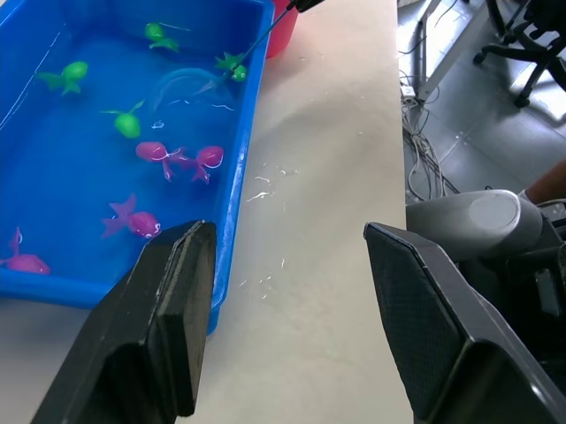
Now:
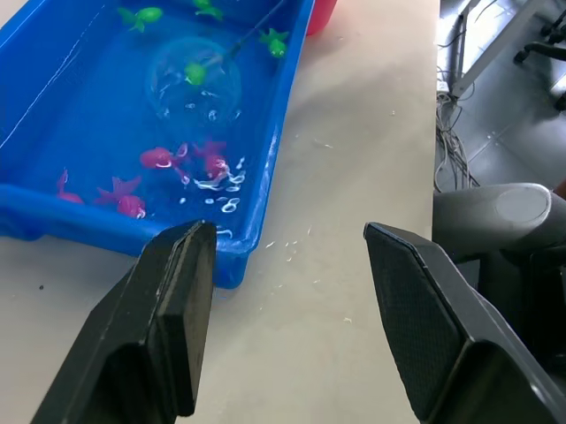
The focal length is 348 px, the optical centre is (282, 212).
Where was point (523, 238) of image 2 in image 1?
[498, 245]
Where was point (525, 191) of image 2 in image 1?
[496, 198]
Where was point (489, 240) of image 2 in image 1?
[465, 248]
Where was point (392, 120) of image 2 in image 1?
[359, 139]
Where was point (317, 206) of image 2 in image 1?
[289, 237]
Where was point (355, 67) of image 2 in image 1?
[319, 87]
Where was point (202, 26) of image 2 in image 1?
[159, 58]
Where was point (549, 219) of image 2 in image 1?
[520, 225]
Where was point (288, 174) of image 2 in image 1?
[258, 206]
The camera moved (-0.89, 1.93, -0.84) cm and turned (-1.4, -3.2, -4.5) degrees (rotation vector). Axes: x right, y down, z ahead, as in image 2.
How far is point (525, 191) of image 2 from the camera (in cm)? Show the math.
In image 1: (496, 198)
Lens distortion: small
Corrected for the turn = (496, 198) rotated by (1.4, 3.2, 4.5) degrees = (525, 207)
Disparity in y = 207 - 191 = 16 px
Pixels from centre = 207 - 212 = -5 px
Depth = (focal length × move down - pixels from centre × move ahead) / disparity = (348 × 1.93 - (-5) × (-0.84)) / 16 = (671.64 - 4.2) / 16 = 667.44 / 16 = 41.7 cm
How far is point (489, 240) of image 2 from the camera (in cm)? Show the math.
In image 1: (465, 248)
Lens distortion: small
Corrected for the turn = (465, 248) rotated by (1.4, 3.2, 4.5) degrees = (487, 256)
Disparity in y = 256 - 240 = 16 px
Pixels from centre = 256 - 212 = 44 px
Depth = (focal length × move down - pixels from centre × move ahead) / disparity = (348 × 1.93 - 44 × (-0.84)) / 16 = (671.64 - (-36.96)) / 16 = 708.6 / 16 = 44.3 cm
